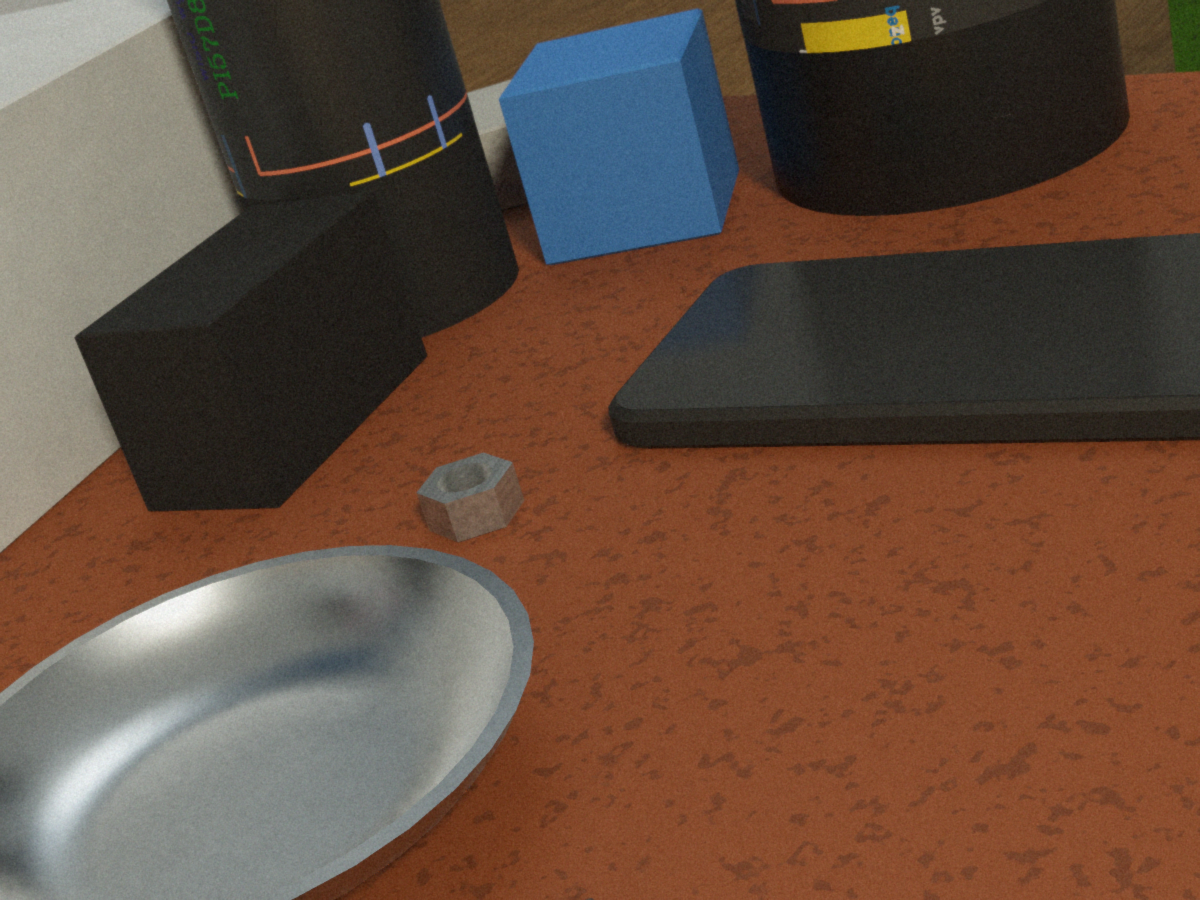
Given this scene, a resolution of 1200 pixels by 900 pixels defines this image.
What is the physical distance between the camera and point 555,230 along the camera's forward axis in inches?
16.98

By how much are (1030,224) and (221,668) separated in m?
0.201

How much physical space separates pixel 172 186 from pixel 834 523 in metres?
0.208

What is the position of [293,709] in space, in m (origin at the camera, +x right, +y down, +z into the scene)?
(-0.048, 0.041, 0.275)

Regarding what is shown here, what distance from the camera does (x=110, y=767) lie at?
0.894ft

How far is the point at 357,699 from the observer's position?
10.73 inches

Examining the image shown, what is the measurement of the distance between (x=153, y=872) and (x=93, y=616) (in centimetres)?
9.5

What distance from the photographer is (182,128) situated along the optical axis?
1.402 feet

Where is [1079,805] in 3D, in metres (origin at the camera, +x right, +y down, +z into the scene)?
(0.059, 0.044, 0.216)

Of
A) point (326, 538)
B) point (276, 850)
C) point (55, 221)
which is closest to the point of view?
point (276, 850)

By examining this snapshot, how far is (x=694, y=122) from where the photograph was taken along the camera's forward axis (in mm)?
412

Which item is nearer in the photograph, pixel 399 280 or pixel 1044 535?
pixel 1044 535

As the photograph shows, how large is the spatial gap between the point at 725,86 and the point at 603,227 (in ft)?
9.261

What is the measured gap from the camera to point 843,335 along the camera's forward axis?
33.5 cm

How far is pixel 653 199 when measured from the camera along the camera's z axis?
0.423m

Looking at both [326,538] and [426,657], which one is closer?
[426,657]

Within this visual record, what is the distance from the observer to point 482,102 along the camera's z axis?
502 mm

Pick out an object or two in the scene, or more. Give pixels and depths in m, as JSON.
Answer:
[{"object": "bowl", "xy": [259, 729], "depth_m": 0.272}, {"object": "block", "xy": [255, 354], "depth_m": 0.346}]
